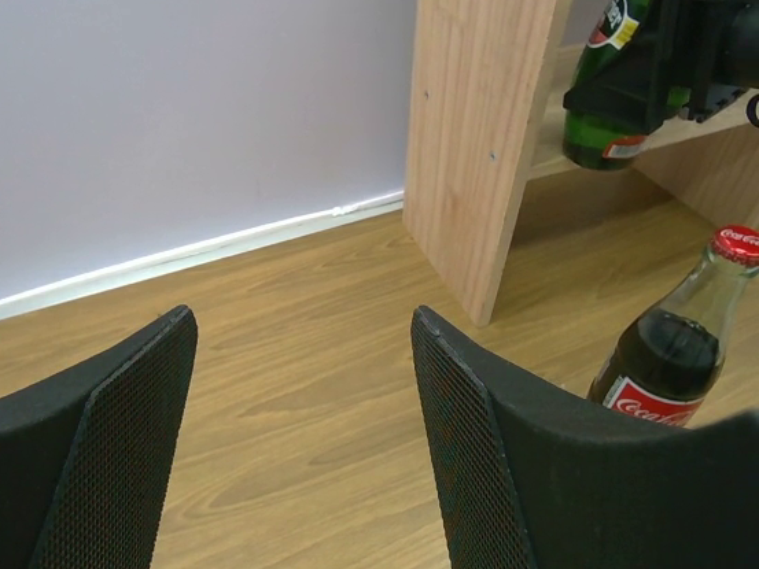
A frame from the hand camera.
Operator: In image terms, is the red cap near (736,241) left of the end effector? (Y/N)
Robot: N.
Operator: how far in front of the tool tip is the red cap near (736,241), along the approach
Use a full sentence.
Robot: In the pointing direction, the distance still to close between the jaws and the red cap near (736,241) is 108 millimetres.
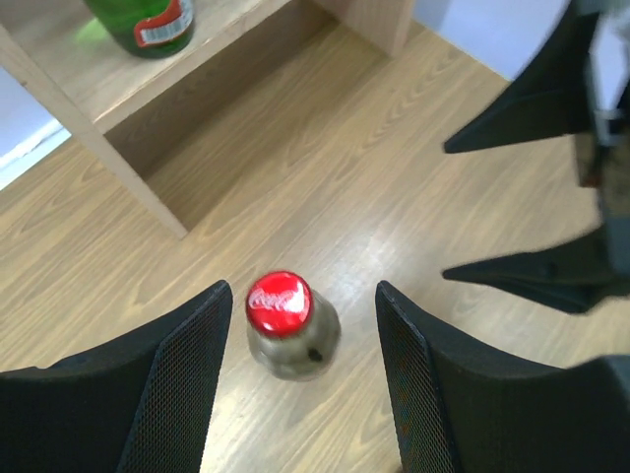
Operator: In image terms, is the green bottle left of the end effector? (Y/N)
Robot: Y.
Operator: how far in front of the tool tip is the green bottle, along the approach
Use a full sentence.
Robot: In the pointing direction, the distance still to close between the jaws and the green bottle is 181 millimetres.
